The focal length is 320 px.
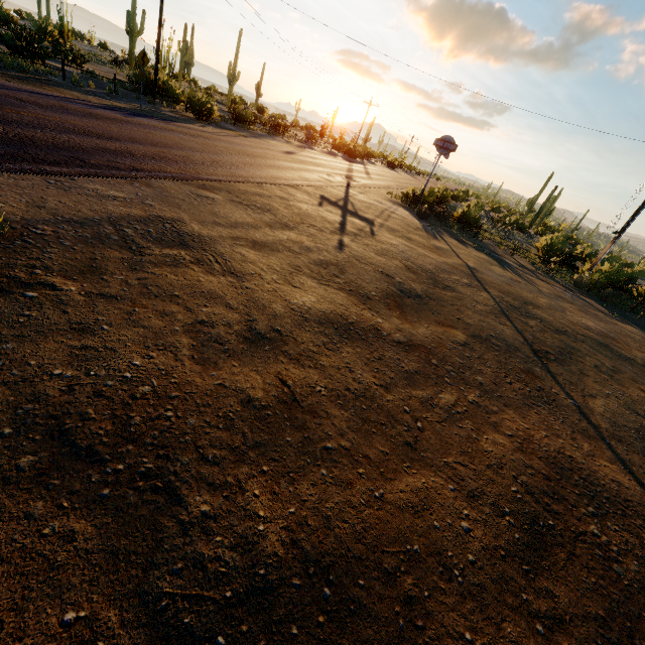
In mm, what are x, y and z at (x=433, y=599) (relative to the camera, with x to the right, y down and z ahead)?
(886, 2200, 2564)

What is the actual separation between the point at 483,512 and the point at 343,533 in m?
1.75

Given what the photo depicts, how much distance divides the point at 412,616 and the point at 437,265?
1038cm

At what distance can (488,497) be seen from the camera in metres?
3.62

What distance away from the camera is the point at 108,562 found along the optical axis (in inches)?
78.0

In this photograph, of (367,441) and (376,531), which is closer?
(376,531)

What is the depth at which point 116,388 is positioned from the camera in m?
2.89

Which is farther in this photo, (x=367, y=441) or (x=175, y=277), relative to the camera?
(x=175, y=277)

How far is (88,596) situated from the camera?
1839mm

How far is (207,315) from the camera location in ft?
13.8

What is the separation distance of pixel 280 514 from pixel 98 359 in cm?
222

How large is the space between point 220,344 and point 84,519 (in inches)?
81.5

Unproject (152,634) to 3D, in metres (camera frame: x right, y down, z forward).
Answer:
(-0.96, 1.76, 1.82)

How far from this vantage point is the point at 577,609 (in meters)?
2.97

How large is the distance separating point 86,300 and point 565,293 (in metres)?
19.6

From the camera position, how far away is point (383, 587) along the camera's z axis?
2488mm

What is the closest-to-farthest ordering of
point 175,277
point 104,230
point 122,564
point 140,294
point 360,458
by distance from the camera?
point 122,564 → point 360,458 → point 140,294 → point 175,277 → point 104,230

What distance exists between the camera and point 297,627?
209cm

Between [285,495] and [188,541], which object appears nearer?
[188,541]

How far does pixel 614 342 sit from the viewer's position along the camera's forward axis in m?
11.4

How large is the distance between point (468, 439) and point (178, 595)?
371 cm

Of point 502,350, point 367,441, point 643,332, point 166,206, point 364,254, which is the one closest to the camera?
point 367,441

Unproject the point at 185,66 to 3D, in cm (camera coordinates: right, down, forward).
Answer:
(-2901, -5448, 6850)
